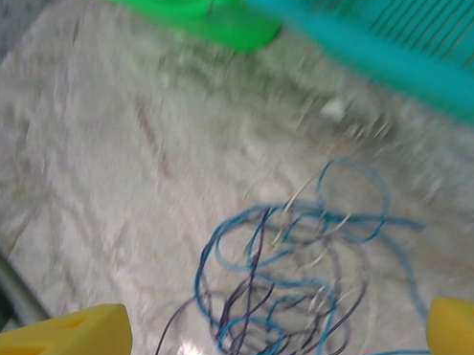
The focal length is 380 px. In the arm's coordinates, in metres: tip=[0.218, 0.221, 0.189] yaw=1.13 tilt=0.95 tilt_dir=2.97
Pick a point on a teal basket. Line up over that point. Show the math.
Teal basket: pixel (469, 29)
Spot straight below the gripper: (374, 343)
Offset right in the picture ≈ 0.106 m
Offset up in the picture ≈ 0.225 m
Picture right, in the arm's axes = (cos(yaw), sin(yaw)) = (cos(1.13), sin(1.13)) = (0.427, 0.904)
Picture up, in the arm's axes = (-sin(yaw), cos(yaw)) = (-0.904, 0.427)
Move = offset right × picture right + offset up × picture up = 0.106 × (0.427, 0.904) + 0.225 × (-0.904, 0.427) = (-0.158, 0.192) m
Goal = tip + move = (0.218, 0.221) + (-0.158, 0.192) = (0.060, 0.413) m
Length of the move = √((-0.158)² + 0.192²) = 0.249 m
Lined up before moving (within 0.02 m)? 0.249 ≥ 0.02, so no
